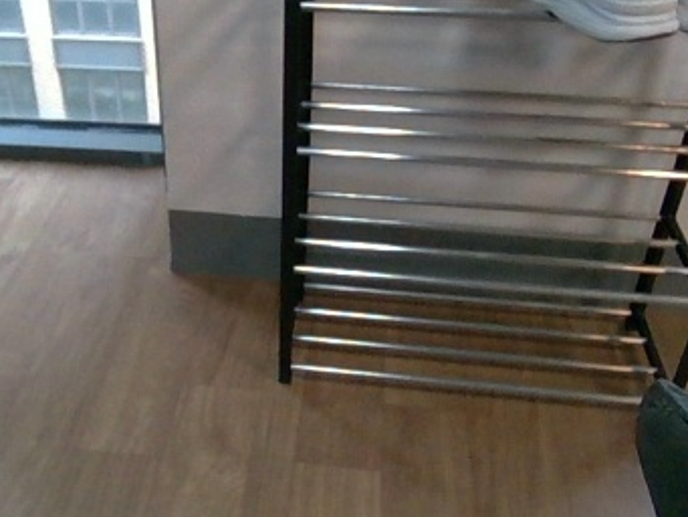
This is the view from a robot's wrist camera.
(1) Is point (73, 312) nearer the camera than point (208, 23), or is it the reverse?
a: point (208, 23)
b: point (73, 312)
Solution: a
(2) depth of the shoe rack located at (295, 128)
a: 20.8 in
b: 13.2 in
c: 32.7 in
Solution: c
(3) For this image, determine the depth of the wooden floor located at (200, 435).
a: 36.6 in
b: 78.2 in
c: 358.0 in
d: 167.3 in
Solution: a
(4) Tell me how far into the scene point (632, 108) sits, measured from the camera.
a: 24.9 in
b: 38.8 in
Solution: b
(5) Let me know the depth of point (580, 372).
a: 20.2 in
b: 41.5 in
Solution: b
